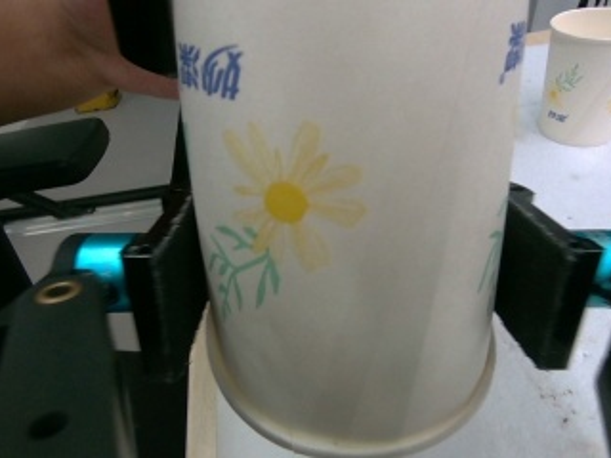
Estimate depth: the cup at (335, 144). Report lengths in mm. No need to be exact. Tell me briefly.
=> Estimated at 64 millimetres.
is point (300, 149) closer than 50 millimetres to the camera
=> No
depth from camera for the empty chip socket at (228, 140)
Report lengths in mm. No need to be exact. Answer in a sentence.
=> This photo doesn't show any empty chip socket.
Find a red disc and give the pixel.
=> I can't tell, because I don't see any red disc.
Between point (392, 279) and point (44, 266), which is nearer the lens? Tell me briefly.
=> Looks like point (392, 279).
